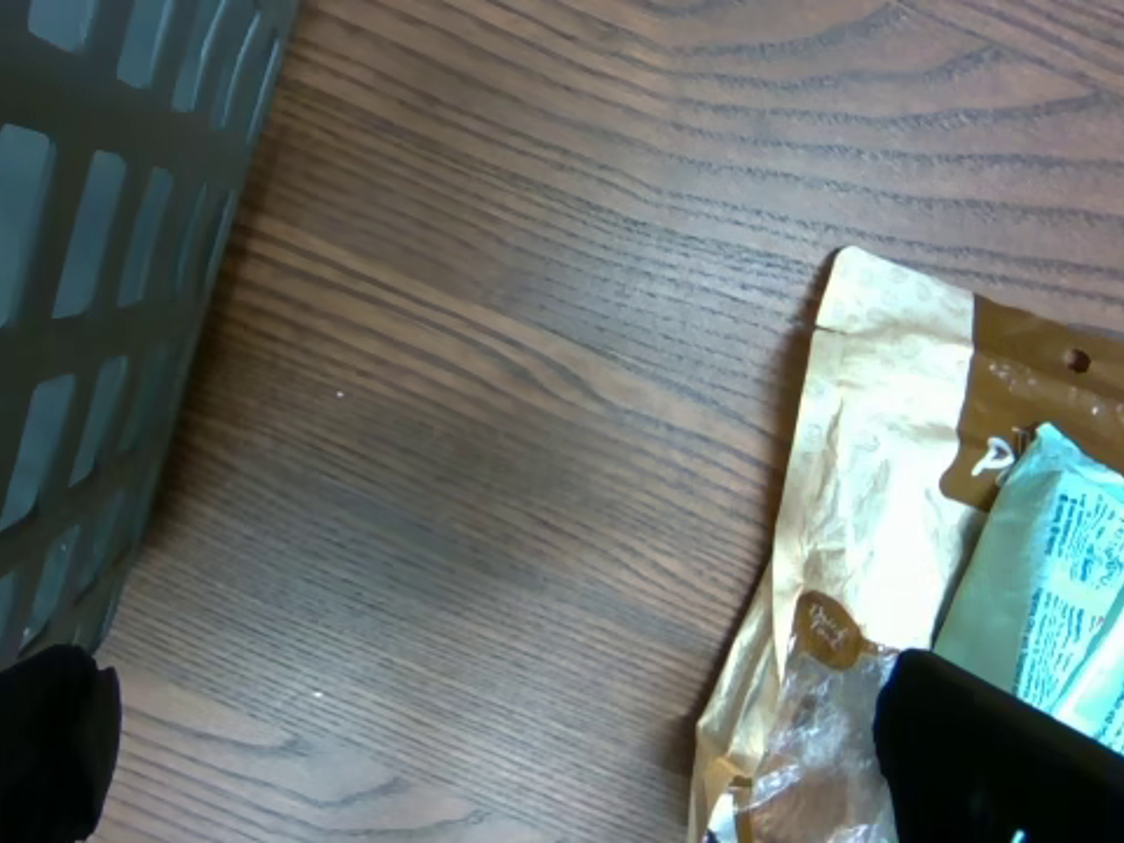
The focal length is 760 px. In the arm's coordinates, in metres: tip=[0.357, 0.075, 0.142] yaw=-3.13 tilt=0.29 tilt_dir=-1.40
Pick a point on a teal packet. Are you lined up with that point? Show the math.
Teal packet: at (1080, 612)
Where the gripper would land: (489, 452)
Offset right in the image ≈ 0.153 m
Offset up in the image ≈ -0.028 m
Image right, in the arm's axes = (cos(yaw), sin(yaw)) = (cos(-3.13), sin(-3.13)) = (-1.000, -0.012)
Image up, in the arm's axes = (-sin(yaw), cos(yaw)) = (0.012, -1.000)
Move = offset right × image right + offset up × image up = 0.153 × (-1.000, -0.012) + (-0.028) × (0.012, -1.000) = (-0.153, 0.026) m
New position = tip + move = (0.357, 0.075) + (-0.153, 0.026) = (0.204, 0.101) m
Length of the move = √((-0.153)² + 0.026²) = 0.155 m
Lined up (within 0.02 m)? 0.155 ≥ 0.02, so no
